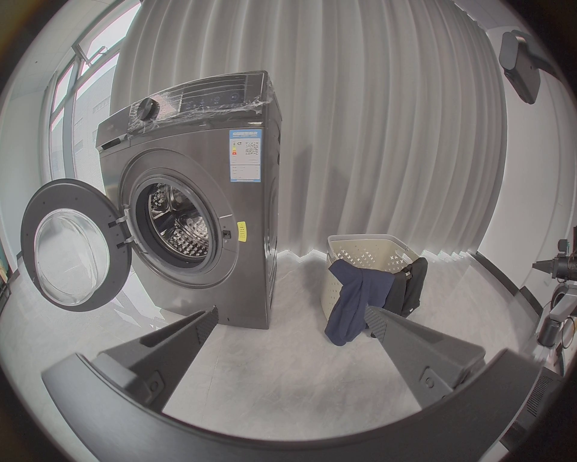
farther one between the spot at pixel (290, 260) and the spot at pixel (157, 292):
spot at pixel (290, 260)
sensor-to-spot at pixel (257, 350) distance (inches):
20
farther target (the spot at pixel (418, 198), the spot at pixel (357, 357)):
spot at pixel (418, 198)
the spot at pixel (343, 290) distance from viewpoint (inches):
18
